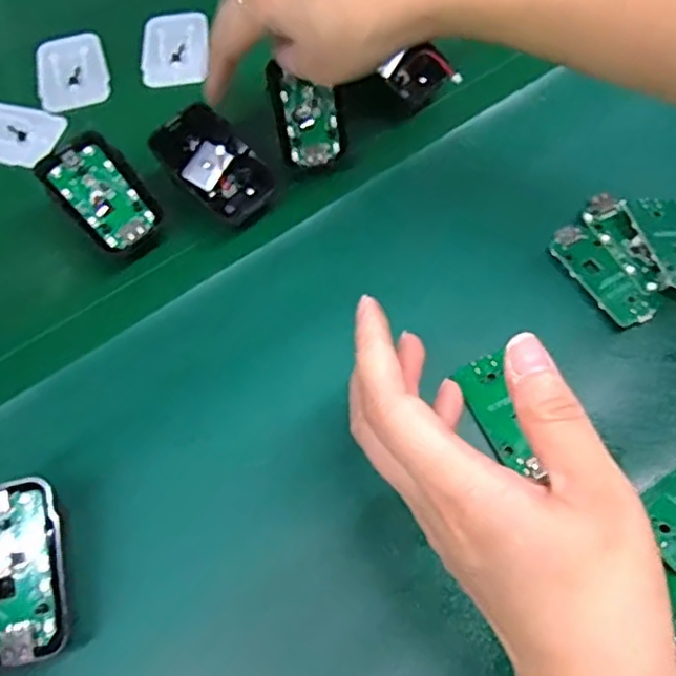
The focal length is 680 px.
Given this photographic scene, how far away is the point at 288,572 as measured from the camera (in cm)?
29.7

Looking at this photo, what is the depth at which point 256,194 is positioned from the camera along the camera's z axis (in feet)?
1.293

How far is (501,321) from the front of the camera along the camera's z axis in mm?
352

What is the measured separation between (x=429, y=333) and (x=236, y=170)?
149 mm

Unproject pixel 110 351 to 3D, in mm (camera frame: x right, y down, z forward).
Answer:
(-115, 7, 347)

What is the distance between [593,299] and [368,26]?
173 mm

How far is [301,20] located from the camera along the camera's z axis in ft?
1.000

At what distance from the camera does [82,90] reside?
452 millimetres

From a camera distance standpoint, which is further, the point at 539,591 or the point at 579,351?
the point at 579,351

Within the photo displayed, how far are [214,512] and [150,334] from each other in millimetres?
98

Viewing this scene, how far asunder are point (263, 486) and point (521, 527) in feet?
0.495

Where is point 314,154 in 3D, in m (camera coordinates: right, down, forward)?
(-0.014, -0.107, 0.398)

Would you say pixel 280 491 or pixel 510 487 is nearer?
pixel 510 487

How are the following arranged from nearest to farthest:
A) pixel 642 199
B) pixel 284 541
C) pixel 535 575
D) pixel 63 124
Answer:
pixel 535 575
pixel 284 541
pixel 642 199
pixel 63 124

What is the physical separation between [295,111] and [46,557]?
0.272 meters

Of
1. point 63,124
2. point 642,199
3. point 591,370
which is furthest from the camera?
point 63,124

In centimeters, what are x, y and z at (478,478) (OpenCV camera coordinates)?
(4.1, 4.1, 20.0)

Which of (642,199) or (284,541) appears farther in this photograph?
(642,199)

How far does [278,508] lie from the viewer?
1.016 ft

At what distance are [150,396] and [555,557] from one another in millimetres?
214

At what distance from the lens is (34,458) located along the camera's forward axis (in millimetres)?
323

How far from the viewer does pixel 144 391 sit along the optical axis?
13.19 inches

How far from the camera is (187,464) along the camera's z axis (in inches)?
12.57
